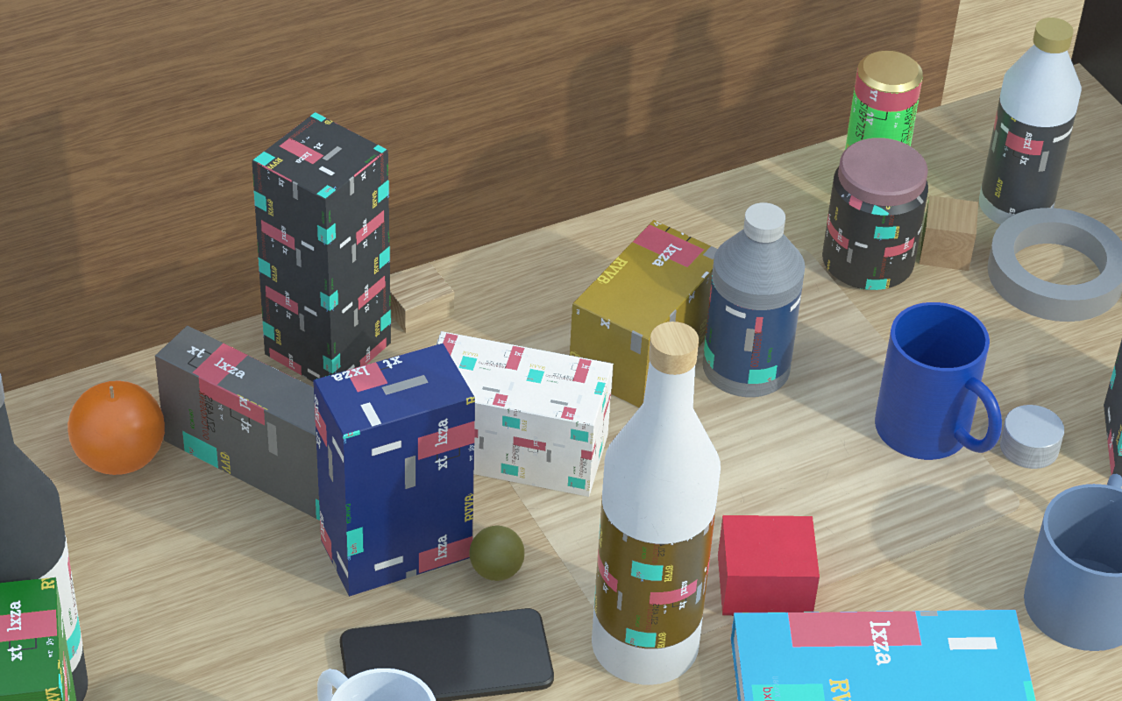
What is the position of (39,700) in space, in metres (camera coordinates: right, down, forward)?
(-0.317, 0.213, 1.513)

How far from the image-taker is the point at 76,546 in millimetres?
1804

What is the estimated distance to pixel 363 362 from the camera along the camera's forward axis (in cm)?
194.0

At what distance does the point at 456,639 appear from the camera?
174.6cm

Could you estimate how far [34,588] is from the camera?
1563 mm

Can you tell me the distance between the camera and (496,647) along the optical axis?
1743mm

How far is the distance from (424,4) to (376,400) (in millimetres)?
551

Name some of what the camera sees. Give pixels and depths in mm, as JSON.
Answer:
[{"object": "block", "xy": [768, 564], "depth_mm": 1758}]

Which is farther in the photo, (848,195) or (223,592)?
(848,195)

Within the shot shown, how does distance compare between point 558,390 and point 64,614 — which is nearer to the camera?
point 64,614

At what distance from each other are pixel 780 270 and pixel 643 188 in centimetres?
56.7

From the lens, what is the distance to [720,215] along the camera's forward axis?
6.845 feet

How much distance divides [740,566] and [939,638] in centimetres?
14.7

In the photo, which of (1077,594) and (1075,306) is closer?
(1077,594)

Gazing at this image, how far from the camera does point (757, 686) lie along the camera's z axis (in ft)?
5.577

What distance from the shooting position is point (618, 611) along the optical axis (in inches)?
66.52

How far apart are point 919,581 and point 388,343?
0.458 metres

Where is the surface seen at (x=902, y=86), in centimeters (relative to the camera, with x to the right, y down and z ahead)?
(27.5, -21.3, 200.6)
